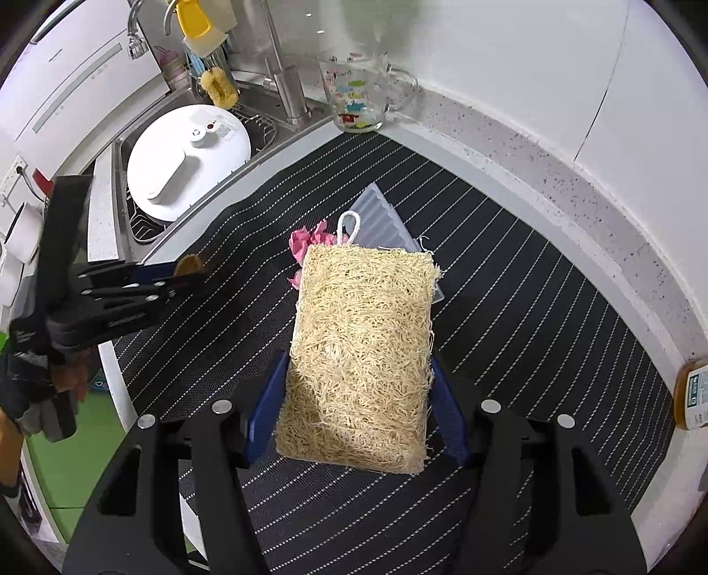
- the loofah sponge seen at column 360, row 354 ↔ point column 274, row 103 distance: 493 mm
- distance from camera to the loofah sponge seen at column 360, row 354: 104 mm
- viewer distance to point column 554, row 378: 175 mm
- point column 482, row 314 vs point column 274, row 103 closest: point column 482, row 314
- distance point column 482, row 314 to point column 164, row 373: 304 mm
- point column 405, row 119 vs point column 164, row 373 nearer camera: point column 164, row 373
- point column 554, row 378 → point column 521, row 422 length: 164 mm
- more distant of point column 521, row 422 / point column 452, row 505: point column 452, row 505
